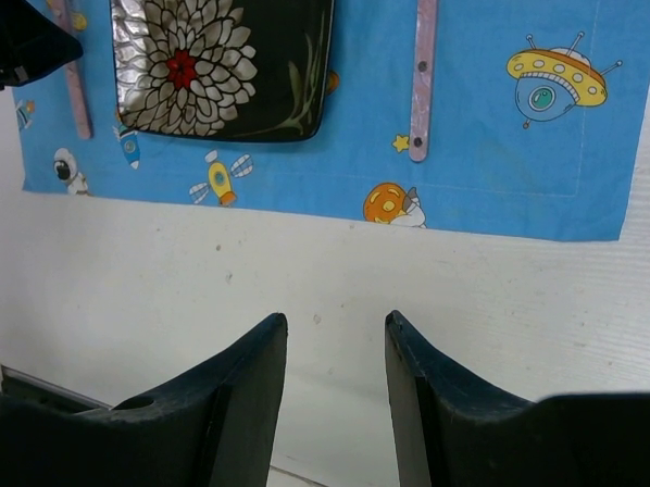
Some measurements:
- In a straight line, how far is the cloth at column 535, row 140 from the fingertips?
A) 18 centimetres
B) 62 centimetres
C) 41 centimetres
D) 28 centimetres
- A
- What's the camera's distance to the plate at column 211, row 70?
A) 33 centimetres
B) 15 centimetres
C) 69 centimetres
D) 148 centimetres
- A
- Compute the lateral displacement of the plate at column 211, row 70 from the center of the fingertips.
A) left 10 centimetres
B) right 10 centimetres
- A
